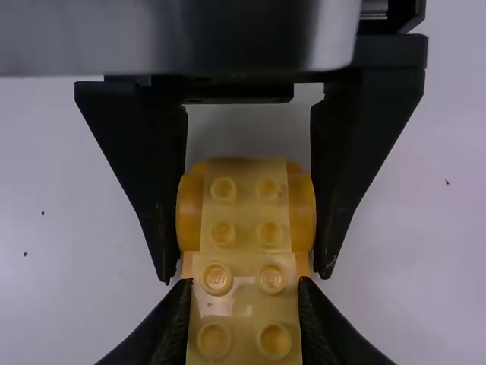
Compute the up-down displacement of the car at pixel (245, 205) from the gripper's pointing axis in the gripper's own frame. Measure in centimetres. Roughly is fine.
Up 2 centimeters.
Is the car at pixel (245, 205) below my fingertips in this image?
No.
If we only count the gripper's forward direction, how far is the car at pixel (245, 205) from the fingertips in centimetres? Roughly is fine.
2 centimeters.
